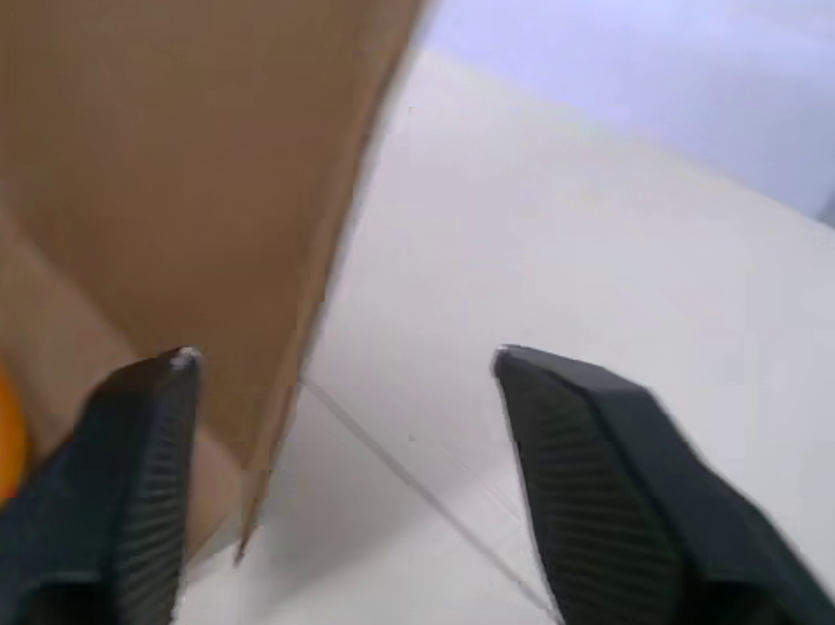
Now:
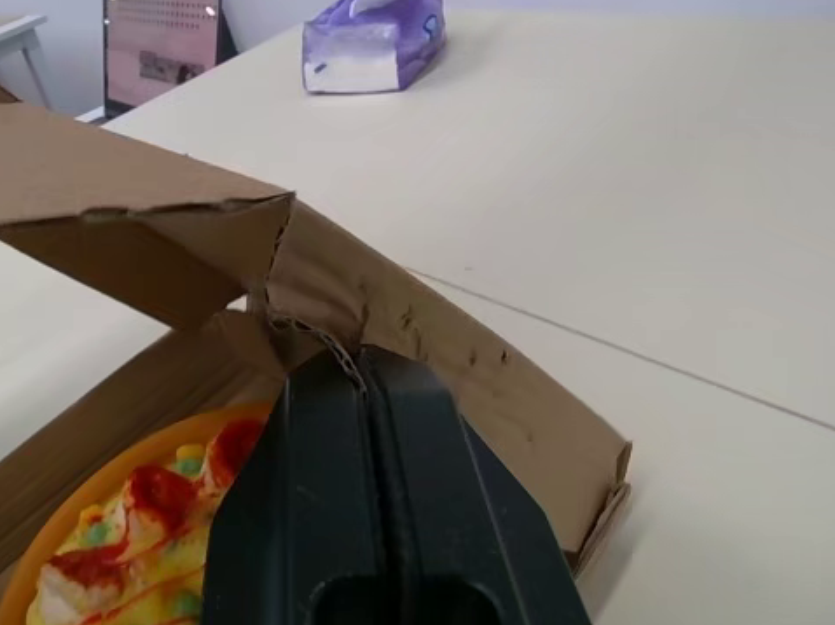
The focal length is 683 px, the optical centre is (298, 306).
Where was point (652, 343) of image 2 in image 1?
[321, 376]
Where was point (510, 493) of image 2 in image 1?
on the gripper
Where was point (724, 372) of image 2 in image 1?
[368, 424]
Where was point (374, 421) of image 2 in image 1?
on the gripper
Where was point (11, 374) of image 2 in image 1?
out of view
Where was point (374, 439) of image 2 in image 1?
on the gripper
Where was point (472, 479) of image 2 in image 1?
on the gripper
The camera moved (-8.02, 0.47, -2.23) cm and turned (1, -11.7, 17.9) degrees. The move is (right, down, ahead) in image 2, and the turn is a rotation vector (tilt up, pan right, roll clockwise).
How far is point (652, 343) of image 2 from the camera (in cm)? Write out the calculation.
Match in image 1: (321, 376)
Lens distortion: small
Corrected for the turn = (321, 376) rotated by (-1, 11.7, -17.9) degrees = (485, 357)
Parallax in x = 485 - 652 = -167 px
Pixels from centre = 485 - 298 = 187 px
Depth = (focal length * move right - pixels from centre * move ahead) / parallax = (683 * (-8.02) - 187 * (-2.23)) / (-167) = (-5477.66 - (-417.01)) / (-167) = -5060.65 / (-167) = 30.3 cm
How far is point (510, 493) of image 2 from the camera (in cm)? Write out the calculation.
Match in image 1: it moves with the camera, so can't triangulate
Depth by eye: about 6.6 cm
